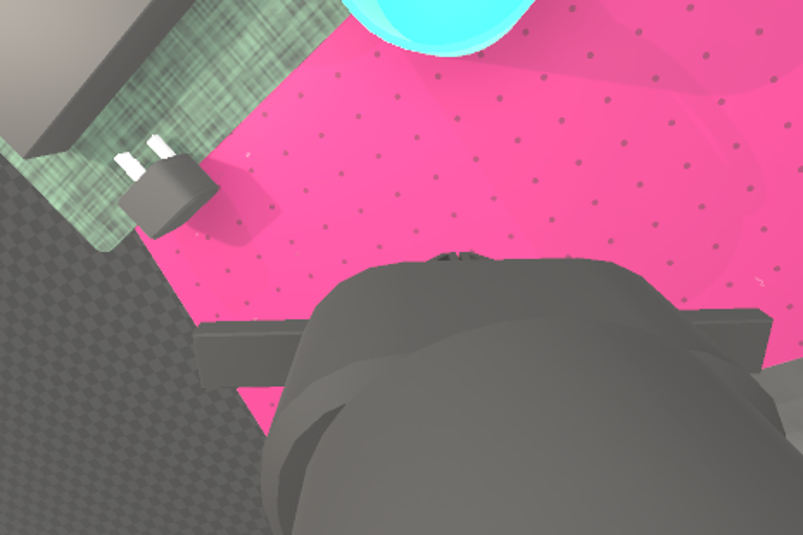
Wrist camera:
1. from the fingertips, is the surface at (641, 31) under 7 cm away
No.
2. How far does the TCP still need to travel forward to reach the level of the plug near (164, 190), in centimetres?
Approximately 11.5 cm.
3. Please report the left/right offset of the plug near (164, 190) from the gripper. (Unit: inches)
Left 5.7 in.
